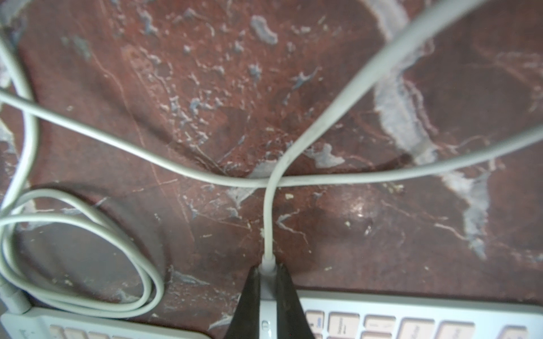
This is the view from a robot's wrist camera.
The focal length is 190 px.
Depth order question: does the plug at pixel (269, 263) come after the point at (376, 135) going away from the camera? yes
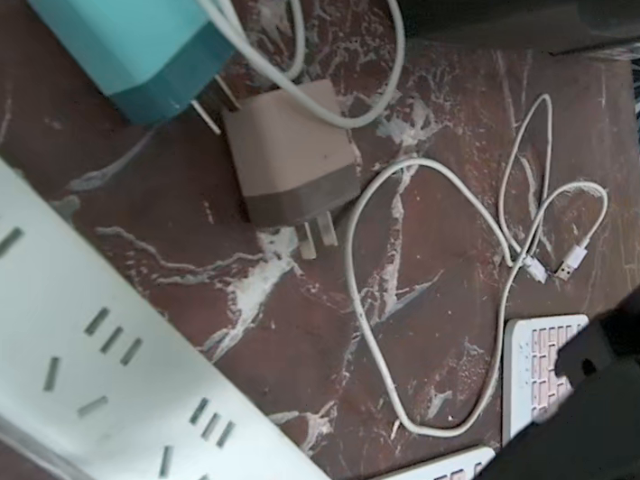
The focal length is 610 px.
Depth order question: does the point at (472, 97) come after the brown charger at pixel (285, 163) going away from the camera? yes
